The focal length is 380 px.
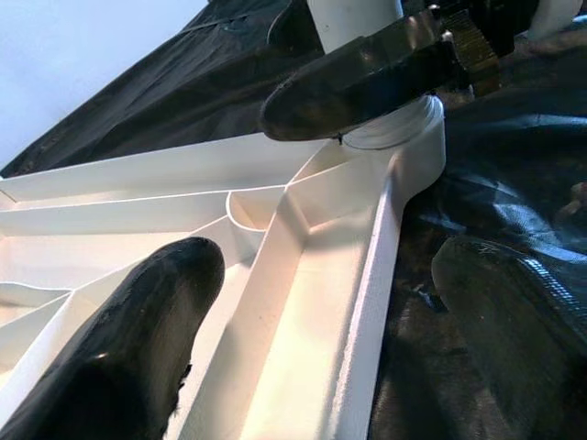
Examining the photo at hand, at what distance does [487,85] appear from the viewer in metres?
0.119

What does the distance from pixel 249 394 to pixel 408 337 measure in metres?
0.063

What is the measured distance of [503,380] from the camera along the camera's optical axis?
7.5 cm

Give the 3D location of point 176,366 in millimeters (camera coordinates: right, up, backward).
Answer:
(-25, -30, -77)

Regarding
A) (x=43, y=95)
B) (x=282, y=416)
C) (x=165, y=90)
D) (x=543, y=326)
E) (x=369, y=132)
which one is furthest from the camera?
(x=43, y=95)

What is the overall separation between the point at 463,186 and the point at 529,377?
0.405 feet

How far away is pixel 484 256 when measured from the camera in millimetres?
78

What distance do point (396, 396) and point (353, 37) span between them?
133mm

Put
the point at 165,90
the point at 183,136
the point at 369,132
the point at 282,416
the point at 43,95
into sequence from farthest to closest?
the point at 43,95
the point at 165,90
the point at 183,136
the point at 369,132
the point at 282,416

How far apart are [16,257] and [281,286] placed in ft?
0.830

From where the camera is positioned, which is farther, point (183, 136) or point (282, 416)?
point (183, 136)

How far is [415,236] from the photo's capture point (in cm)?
16.7

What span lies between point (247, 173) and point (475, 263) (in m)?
0.188

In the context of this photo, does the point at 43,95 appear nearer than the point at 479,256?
No

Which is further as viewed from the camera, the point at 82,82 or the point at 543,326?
the point at 82,82

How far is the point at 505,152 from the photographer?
0.588ft

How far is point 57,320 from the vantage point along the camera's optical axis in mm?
180

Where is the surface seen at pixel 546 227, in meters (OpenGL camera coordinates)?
(0.098, -0.002, -0.147)

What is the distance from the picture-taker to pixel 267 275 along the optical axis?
16.3cm

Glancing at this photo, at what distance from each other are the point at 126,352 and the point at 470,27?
0.443 ft

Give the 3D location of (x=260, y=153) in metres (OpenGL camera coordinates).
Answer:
(-0.024, 0.043, -0.235)

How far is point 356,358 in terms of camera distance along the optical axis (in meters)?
0.115

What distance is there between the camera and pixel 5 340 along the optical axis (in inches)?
7.77
